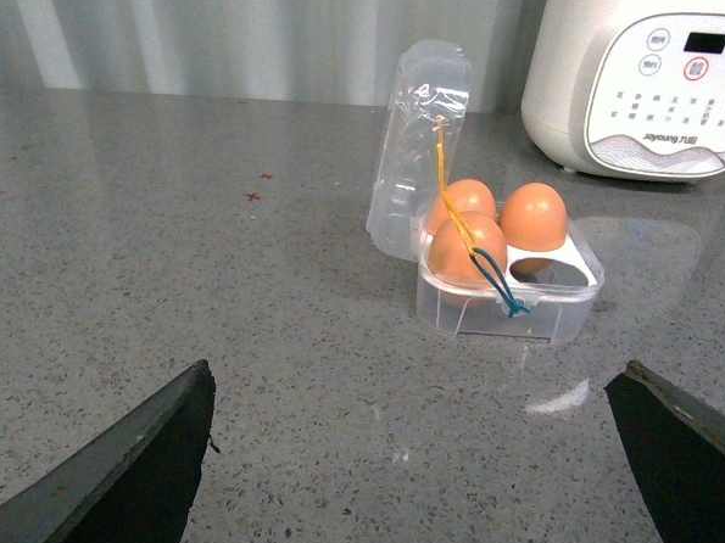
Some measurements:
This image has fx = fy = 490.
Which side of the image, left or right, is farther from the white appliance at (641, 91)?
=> left
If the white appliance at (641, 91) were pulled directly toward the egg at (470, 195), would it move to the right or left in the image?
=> left
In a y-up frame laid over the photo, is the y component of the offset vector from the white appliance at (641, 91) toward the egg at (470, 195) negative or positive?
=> negative
